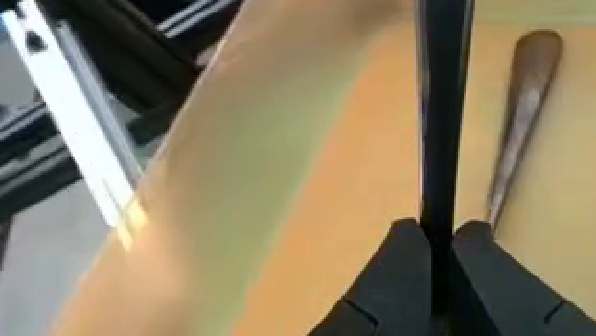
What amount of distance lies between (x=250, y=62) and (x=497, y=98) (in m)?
0.106

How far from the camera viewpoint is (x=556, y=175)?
21.4cm

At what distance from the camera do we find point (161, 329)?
0.874 feet

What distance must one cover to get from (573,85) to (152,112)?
0.220 meters

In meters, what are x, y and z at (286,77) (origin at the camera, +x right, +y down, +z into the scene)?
(-0.004, -0.041, 0.284)

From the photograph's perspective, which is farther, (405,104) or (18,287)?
(18,287)

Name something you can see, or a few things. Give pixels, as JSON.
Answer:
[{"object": "thin dark metal fork", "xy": [445, 8]}]

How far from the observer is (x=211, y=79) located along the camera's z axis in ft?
0.862

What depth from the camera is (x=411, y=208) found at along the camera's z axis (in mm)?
245

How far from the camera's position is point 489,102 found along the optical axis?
0.811ft

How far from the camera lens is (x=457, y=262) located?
8.6cm

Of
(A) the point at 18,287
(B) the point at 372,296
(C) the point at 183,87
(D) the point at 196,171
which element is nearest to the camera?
(B) the point at 372,296

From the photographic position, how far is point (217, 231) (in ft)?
0.908

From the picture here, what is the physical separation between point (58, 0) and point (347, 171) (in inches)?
6.05

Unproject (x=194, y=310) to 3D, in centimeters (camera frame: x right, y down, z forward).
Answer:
(-4.2, 6.0, 27.3)

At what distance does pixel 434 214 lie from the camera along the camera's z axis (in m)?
0.094

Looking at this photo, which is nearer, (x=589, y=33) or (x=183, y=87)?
(x=589, y=33)

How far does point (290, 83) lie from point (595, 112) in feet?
0.435
